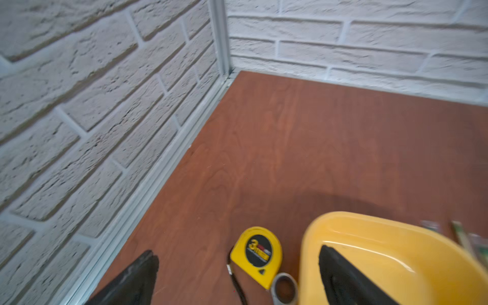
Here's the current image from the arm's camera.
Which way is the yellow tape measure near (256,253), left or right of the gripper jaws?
right
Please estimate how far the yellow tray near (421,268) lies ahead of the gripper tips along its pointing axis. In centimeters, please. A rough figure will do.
6
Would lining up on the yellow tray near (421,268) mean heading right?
yes
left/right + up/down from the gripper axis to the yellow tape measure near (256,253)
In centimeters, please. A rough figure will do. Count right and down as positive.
2, 11
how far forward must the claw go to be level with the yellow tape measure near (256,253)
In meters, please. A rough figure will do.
0.07
